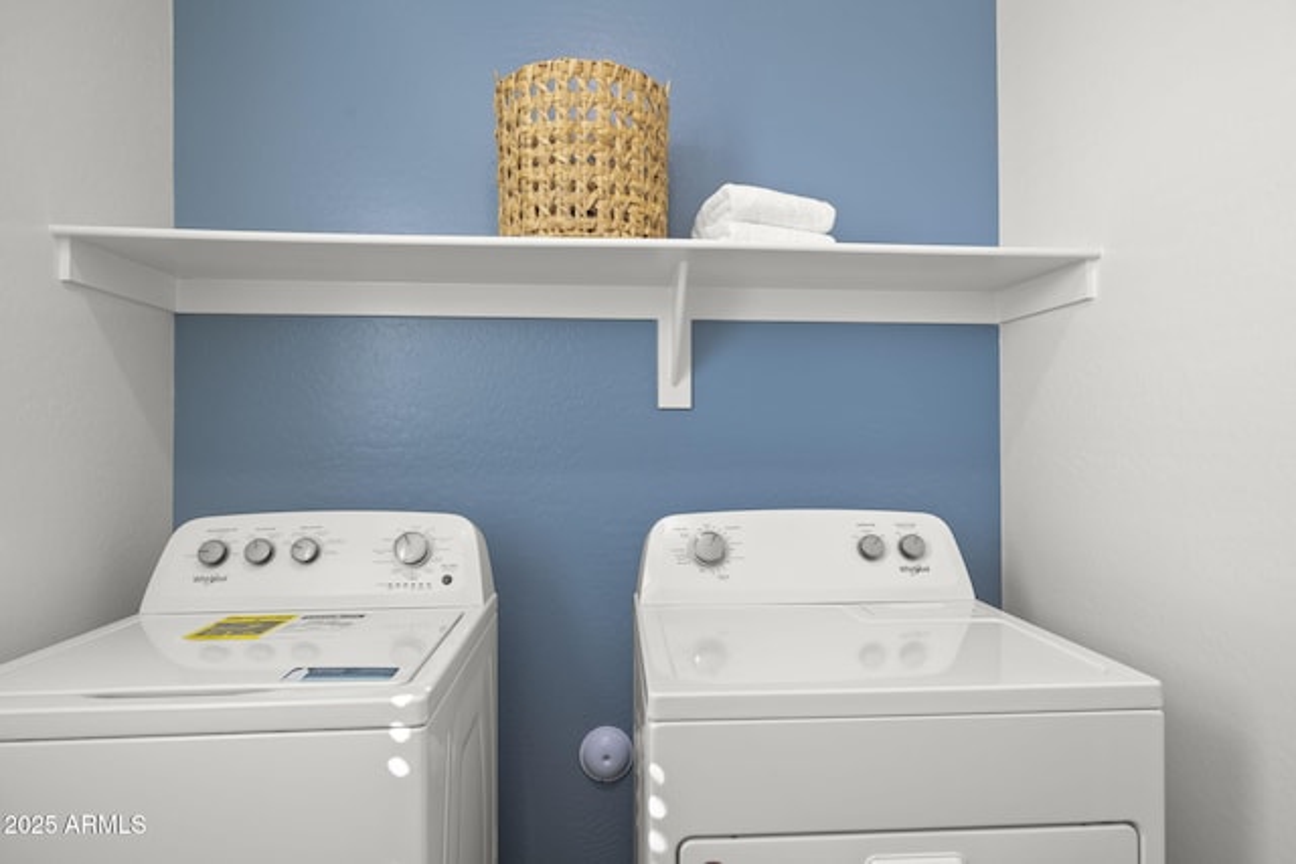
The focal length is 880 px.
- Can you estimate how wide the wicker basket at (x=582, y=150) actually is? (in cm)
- Around 35.0 cm across.
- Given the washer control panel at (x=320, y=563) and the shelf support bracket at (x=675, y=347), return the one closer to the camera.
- I'd say the washer control panel.
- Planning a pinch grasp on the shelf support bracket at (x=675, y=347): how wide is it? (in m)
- The shelf support bracket at (x=675, y=347): about 0.073 m.
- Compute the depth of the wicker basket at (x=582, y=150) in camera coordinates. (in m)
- Approximately 1.564 m.
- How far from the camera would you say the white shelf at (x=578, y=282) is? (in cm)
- Somewhere near 185.5 cm.
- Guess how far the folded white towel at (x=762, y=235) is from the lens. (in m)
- Looks like 1.641 m.
